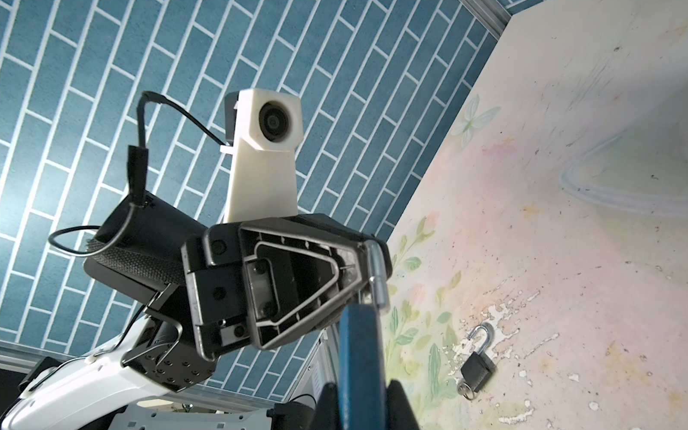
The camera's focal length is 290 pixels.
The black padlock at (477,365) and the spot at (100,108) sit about 689 millimetres from each other.
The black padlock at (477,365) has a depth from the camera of 321 millimetres.
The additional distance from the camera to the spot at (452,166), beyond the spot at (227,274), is 402 millimetres.
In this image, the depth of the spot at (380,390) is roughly 75 millimetres.
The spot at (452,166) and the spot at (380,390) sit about 528 millimetres from each other.
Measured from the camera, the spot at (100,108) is 529 millimetres away.
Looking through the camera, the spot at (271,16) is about 546 millimetres away.
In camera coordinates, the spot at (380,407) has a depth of 72 millimetres.
